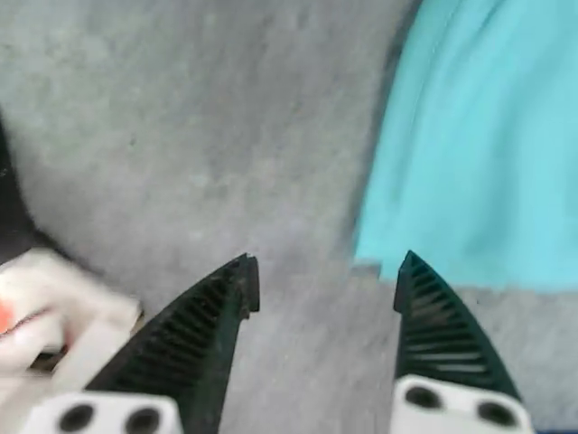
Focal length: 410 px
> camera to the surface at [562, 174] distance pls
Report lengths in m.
0.165 m.
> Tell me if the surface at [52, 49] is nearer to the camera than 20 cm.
Yes.
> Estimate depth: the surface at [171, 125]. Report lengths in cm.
16.0 cm.
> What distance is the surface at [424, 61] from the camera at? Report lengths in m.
0.147 m.
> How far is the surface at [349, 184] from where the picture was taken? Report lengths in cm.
17.0 cm.
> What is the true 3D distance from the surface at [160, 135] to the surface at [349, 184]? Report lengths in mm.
78 mm.
